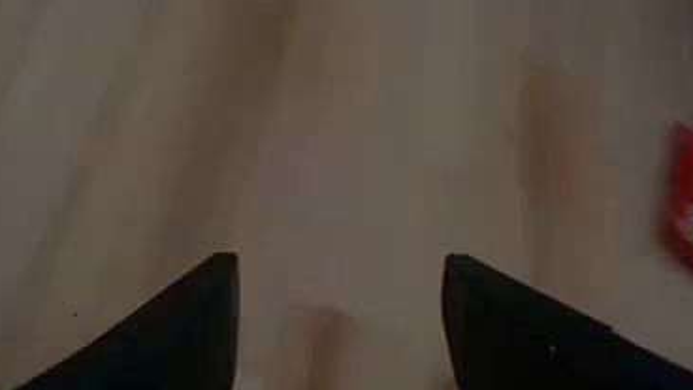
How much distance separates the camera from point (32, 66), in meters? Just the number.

0.192

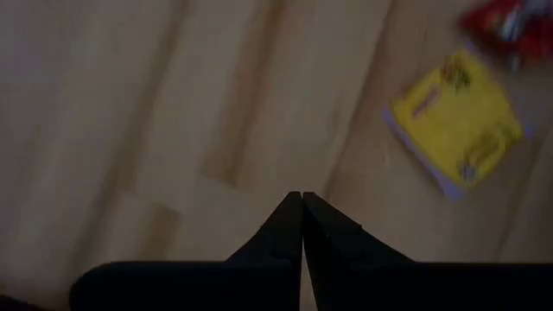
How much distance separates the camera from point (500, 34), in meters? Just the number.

0.190

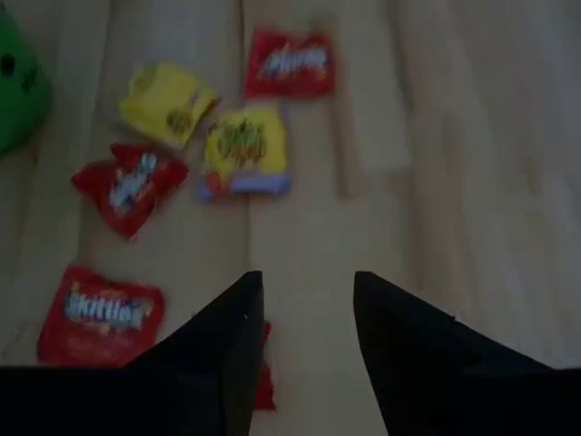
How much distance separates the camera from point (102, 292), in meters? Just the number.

0.280

